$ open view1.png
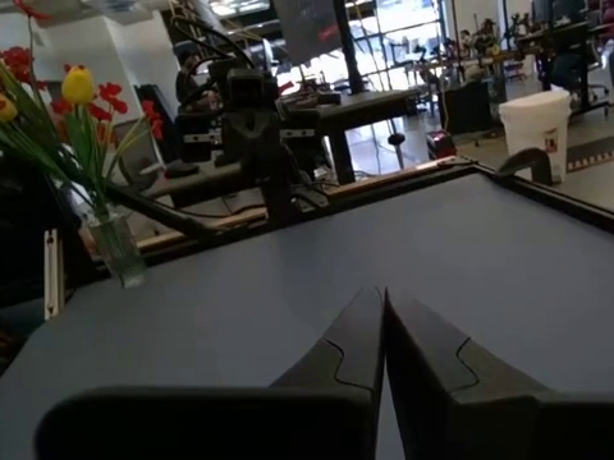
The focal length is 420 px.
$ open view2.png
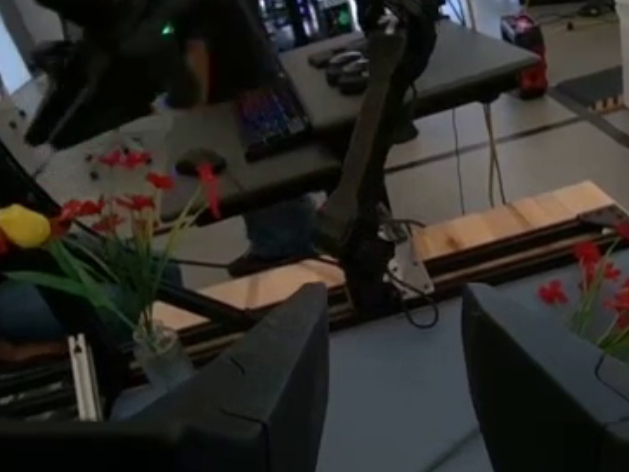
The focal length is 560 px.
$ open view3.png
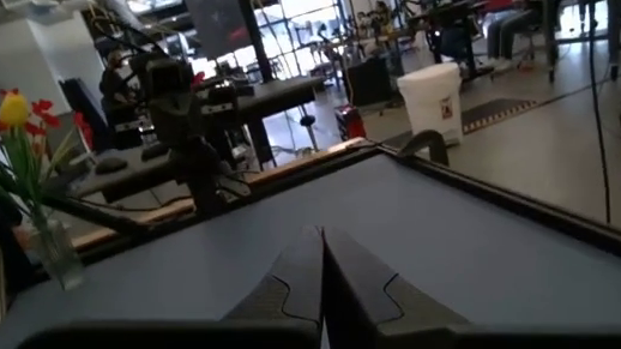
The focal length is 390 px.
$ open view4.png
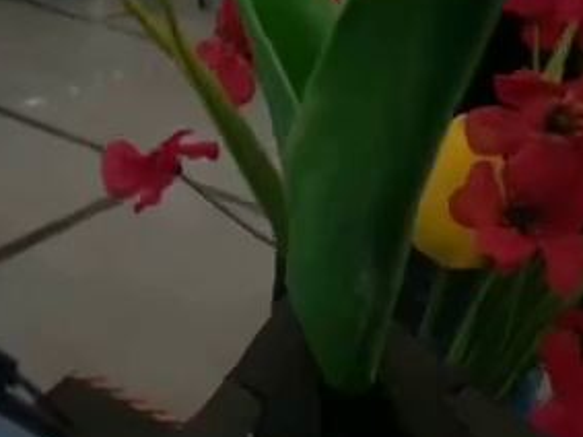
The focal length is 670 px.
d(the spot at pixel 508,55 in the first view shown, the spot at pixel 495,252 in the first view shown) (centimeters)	496.2
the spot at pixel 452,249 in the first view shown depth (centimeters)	50.3
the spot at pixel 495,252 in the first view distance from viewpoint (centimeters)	46.7
